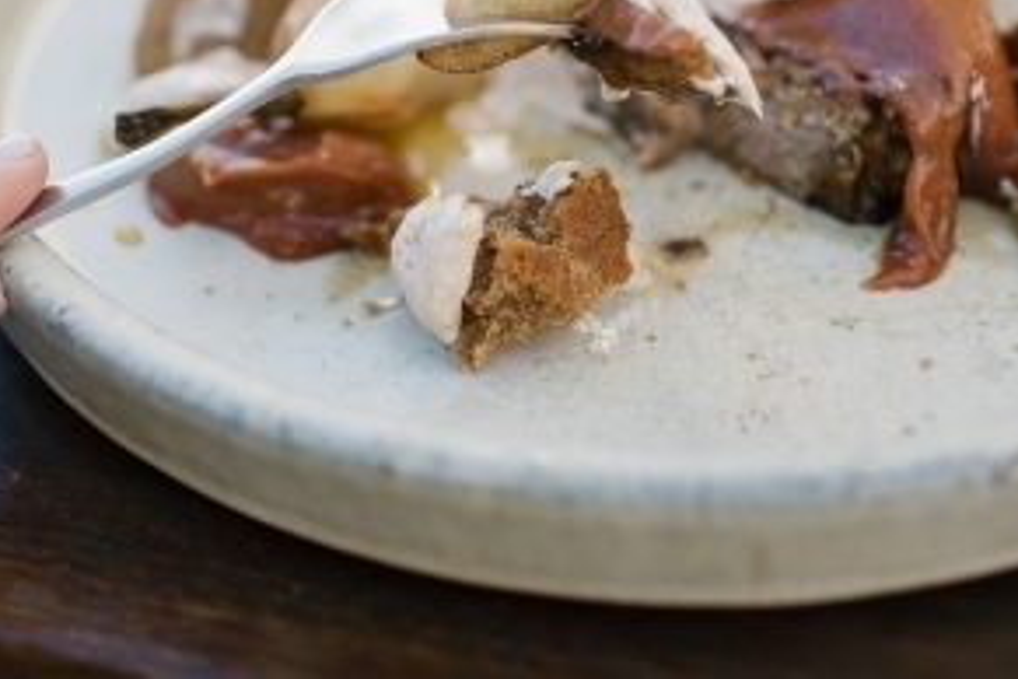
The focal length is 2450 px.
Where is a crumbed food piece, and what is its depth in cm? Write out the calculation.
Pixel: (512, 260)
Opposite edges: (407, 299), (624, 218)
Apparent size = √((624 - 407)² + (299 - 218)²) = 232 px
True size ≈ 3.5 cm
Depth = focal length · true size / apparent size = 2450 · 3.5 / 232 = 37.0 cm
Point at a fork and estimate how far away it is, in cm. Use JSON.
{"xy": [309, 61], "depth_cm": 39.0}
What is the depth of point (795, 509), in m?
0.333
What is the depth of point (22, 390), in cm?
39.0
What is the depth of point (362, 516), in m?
0.348
